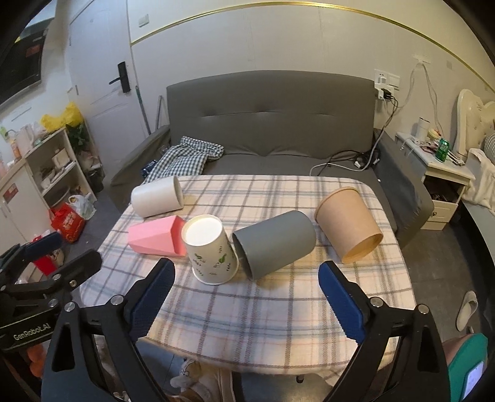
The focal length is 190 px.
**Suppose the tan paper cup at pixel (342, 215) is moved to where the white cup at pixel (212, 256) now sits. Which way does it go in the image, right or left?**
left

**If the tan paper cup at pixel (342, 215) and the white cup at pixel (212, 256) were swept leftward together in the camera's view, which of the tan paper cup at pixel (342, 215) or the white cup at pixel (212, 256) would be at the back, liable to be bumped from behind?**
the tan paper cup

